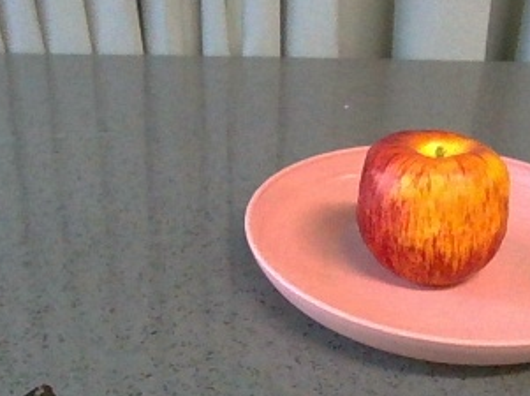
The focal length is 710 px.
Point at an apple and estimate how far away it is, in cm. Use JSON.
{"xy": [432, 208], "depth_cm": 29.9}
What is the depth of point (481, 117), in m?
0.576
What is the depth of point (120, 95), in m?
0.597
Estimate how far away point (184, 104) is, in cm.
58.4
